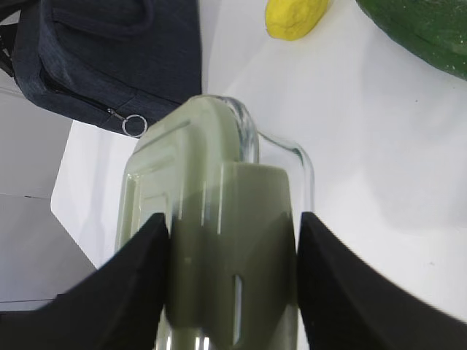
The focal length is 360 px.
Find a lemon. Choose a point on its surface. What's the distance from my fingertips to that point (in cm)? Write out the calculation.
Where the fingertips would meet: at (231, 236), depth ≈ 12.1 cm
Lemon: at (293, 19), depth ≈ 33.3 cm
Forward = object depth - fingertip depth = 33.3 - 12.1 = 21.2 cm
Right of the fingertips ≈ 5.5 cm
Down from the fingertips ≈ -15.7 cm
Distance = √(forward² + right² + down²) = √(21.2² + 5.5² + (-15.7)²) = 26.9 cm
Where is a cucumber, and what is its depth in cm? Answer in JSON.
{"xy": [424, 33], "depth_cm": 23.9}
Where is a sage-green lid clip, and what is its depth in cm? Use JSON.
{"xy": [234, 240], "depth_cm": 9.9}
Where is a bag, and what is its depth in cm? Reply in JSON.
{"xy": [110, 51], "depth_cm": 39.4}
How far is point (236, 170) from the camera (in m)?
0.103
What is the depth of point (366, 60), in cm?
30.4
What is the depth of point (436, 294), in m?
0.233
